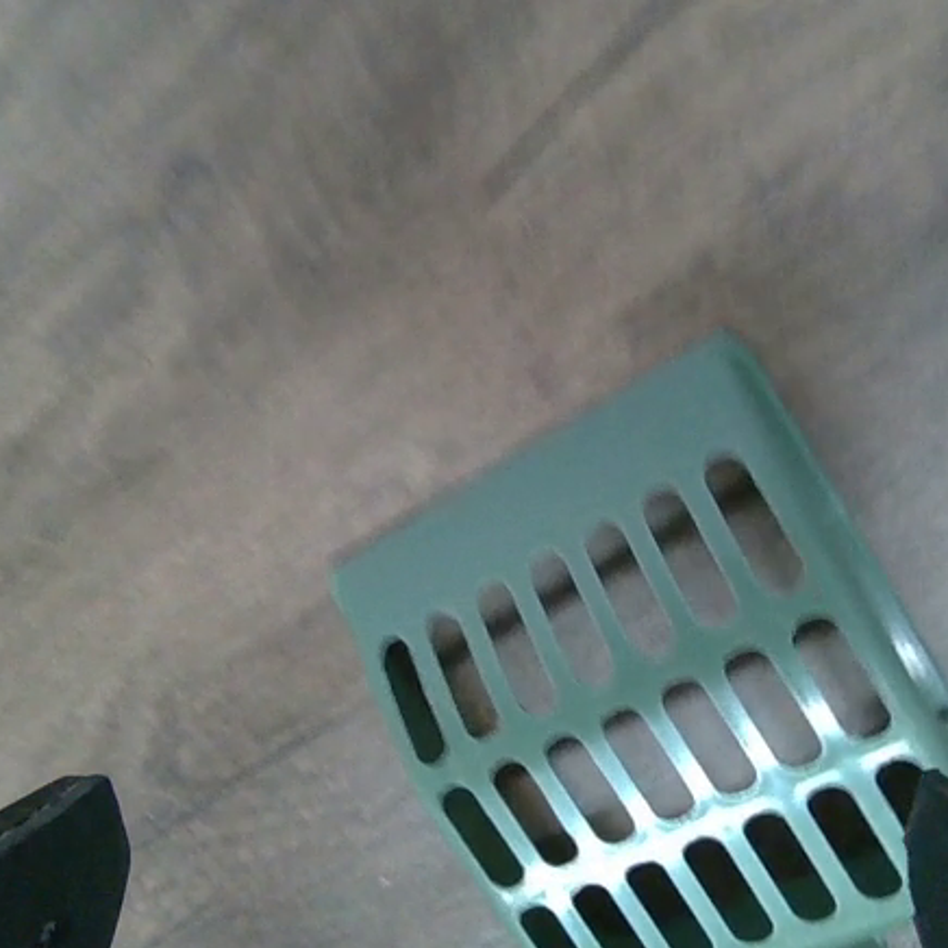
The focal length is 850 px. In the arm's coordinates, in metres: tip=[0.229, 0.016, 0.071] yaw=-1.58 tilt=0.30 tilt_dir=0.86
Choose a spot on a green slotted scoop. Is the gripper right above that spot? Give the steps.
Green slotted scoop: at (662, 694)
Where the gripper would land: (575, 677)
Gap right in the image: about 0.014 m
Gap up in the image: about -0.001 m
Image right, in the arm's axes = (cos(yaw), sin(yaw)) = (cos(-1.58), sin(-1.58)) = (-0.009, -1.000)
Image up, in the arm's axes = (-sin(yaw), cos(yaw)) = (1.000, -0.009)
Move = gap right * image right + gap up * image up = 0.014 * (-0.009, -1.000) + (-0.001) * (1.000, -0.009) = (-0.001, -0.014) m
New position = tip + move = (0.229, 0.016) + (-0.001, -0.014) = (0.228, 0.002) m
Distance to move = sqrt((-0.001)^2 + (-0.014)^2) = 0.014 m
Lined up (within 0.02 m)? 0.014 < 0.02, so yes
